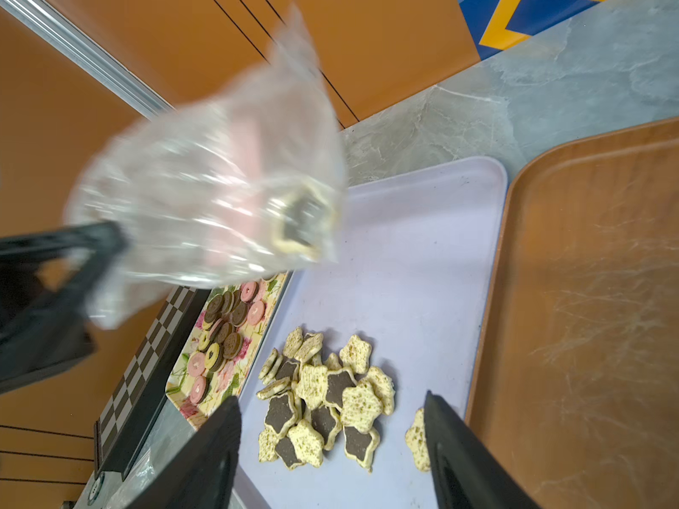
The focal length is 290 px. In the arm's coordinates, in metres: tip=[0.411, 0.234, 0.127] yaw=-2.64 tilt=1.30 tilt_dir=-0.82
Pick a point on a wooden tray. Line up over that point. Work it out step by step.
Wooden tray: pixel (609, 409)
Where the gripper would land: (466, 459)
Error right in the picture ≈ 0.069 m
Error up in the picture ≈ 0.012 m
Picture right, in the arm's axes = (cos(yaw), sin(yaw)) = (cos(-2.64), sin(-2.64)) = (-0.877, -0.481)
Picture up, in the arm's axes = (-sin(yaw), cos(yaw)) = (0.481, -0.877)
Move = error right × picture right + error up × picture up = 0.069 × (-0.877, -0.481) + 0.012 × (0.481, -0.877) = (-0.055, -0.044) m
New position = tip + move = (0.411, 0.234) + (-0.055, -0.044) = (0.356, 0.190) m
Distance to move = √((-0.055)² + (-0.044)²) = 0.070 m
Lined up already (within 0.02 m)? 0.070 ≥ 0.02, so no
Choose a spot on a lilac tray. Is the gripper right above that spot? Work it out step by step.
Lilac tray: pixel (402, 292)
Where the gripper would land: (466, 459)
Error right in the picture ≈ -0.020 m
Error up in the picture ≈ 0.110 m
Picture right, in the arm's axes = (cos(yaw), sin(yaw)) = (cos(-2.64), sin(-2.64)) = (-0.877, -0.481)
Picture up, in the arm's axes = (-sin(yaw), cos(yaw)) = (0.481, -0.877)
Move = error right × picture right + error up × picture up = -0.020 × (-0.877, -0.481) + 0.110 × (0.481, -0.877) = (0.070, -0.087) m
New position = tip + move = (0.411, 0.234) + (0.070, -0.087) = (0.481, 0.147) m
Distance to move = √(0.070² + (-0.087)²) = 0.112 m
Lined up (within 0.02 m)? 0.112 ≥ 0.02, so no
